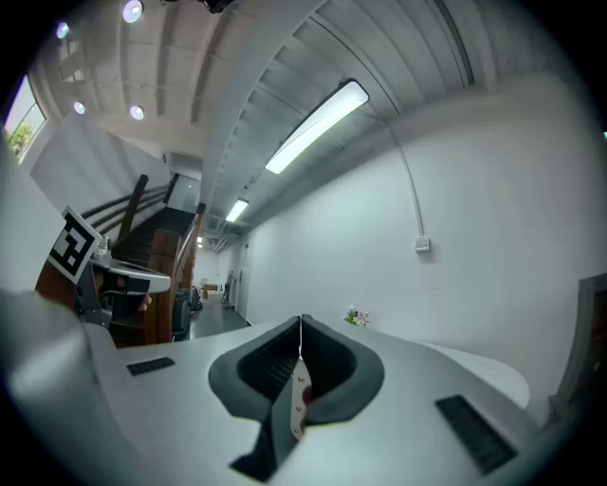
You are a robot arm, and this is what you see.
Work out how far the surface at (197, 270) is from the camera's viewpoint. Give it in m. Reply in plain English.
Depth: 4.50 m.
Of the surface at (404, 159) and the surface at (287, 229), which sits deeper in the scene? Reply in plain English.
Looks like the surface at (287, 229).
Give the depth of the surface at (425, 191) relative to the camera. Give it in m. Reply in plain English.
I'd say 0.74 m.
